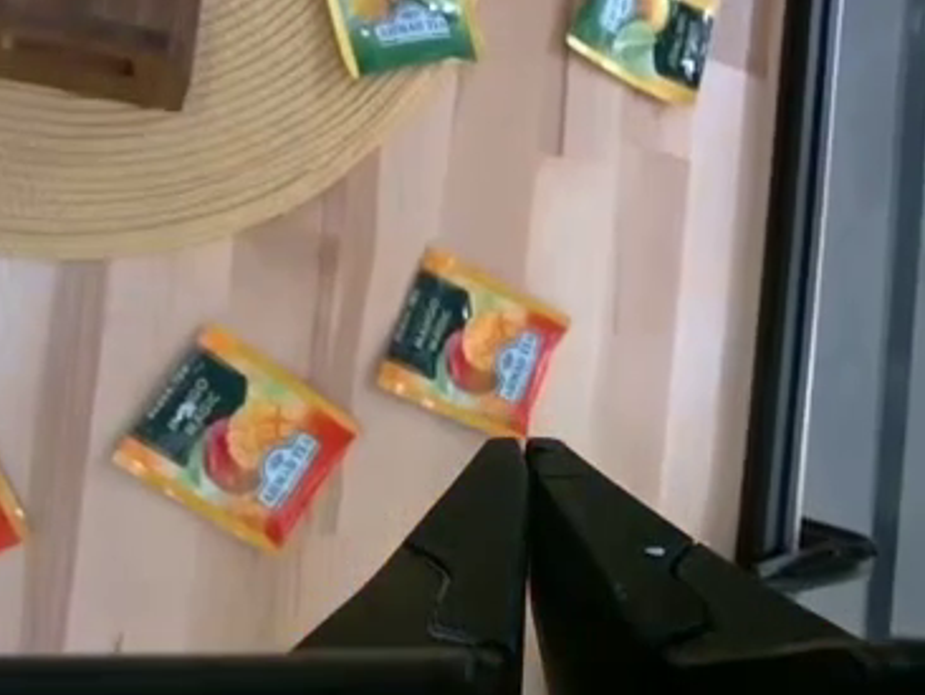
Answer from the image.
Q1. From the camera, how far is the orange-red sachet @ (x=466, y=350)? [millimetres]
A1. 368 millimetres.

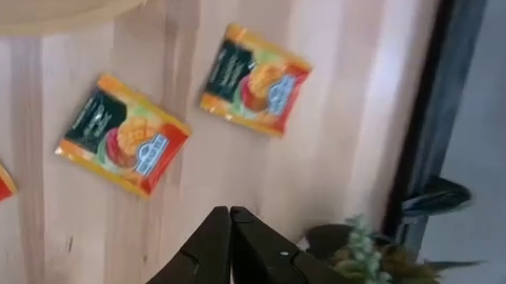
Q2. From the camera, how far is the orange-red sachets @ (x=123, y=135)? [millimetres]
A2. 249 millimetres.

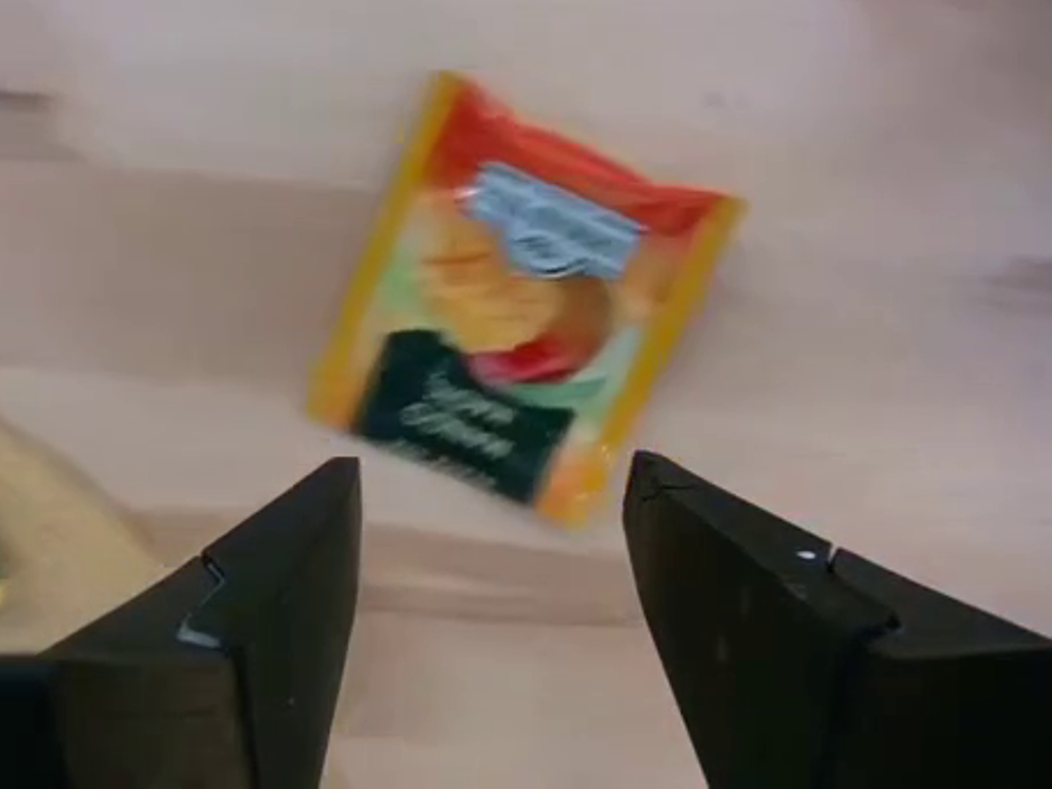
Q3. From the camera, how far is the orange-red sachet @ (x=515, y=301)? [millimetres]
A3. 152 millimetres.

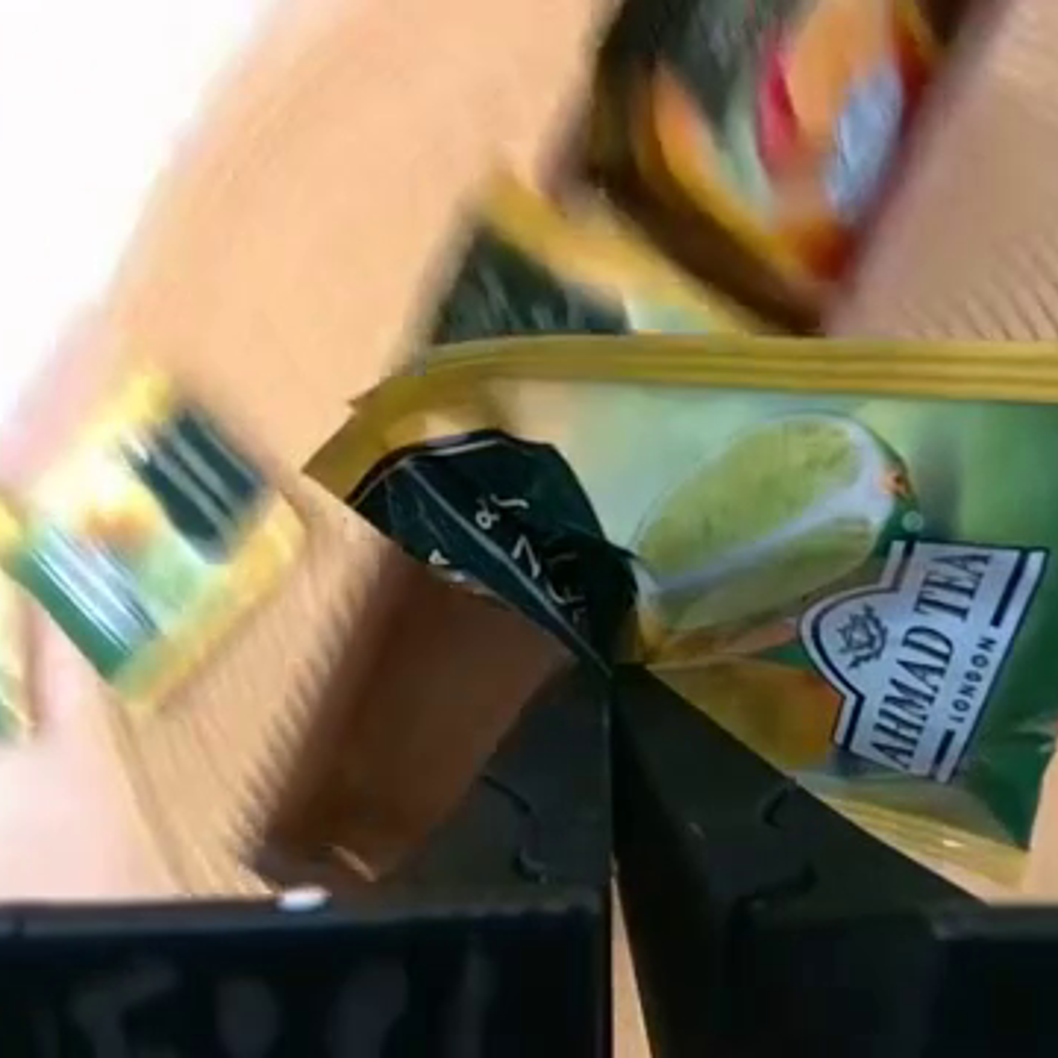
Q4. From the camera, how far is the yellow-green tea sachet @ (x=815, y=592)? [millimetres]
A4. 97 millimetres.

